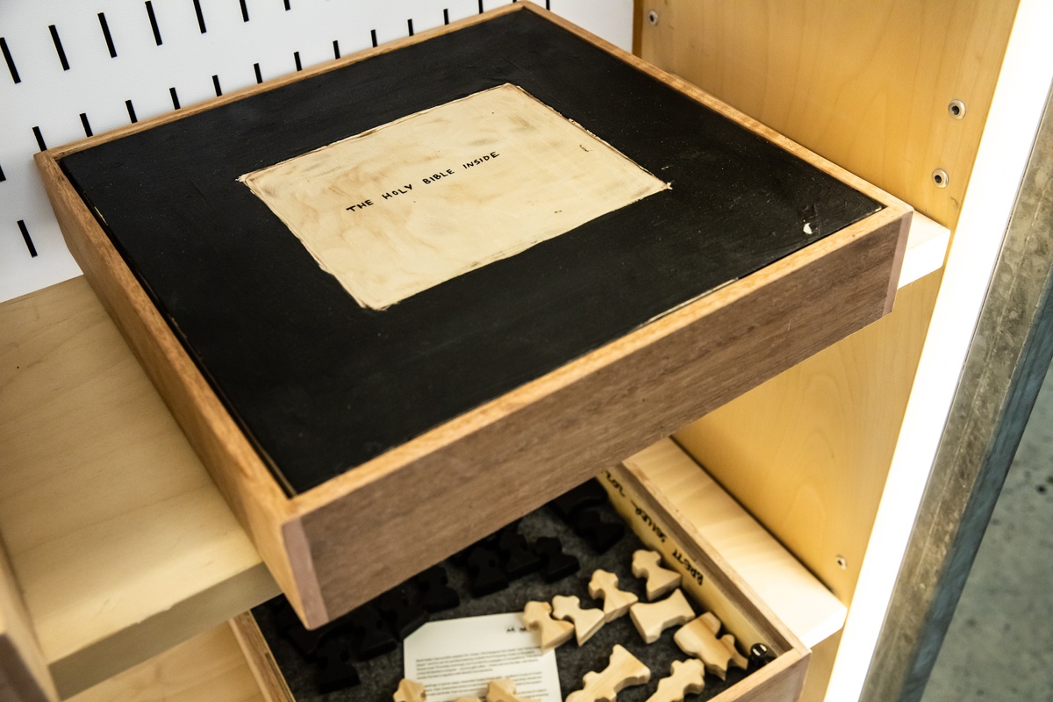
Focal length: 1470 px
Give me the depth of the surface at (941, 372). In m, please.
0.861 meters.
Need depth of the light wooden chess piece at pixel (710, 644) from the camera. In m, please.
0.946 meters.
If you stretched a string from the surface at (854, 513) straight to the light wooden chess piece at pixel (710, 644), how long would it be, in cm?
12.5 centimeters.
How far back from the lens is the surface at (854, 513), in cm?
94.3 centimeters.
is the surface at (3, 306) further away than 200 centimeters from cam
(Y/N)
N.
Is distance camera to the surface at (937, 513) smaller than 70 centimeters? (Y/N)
N.
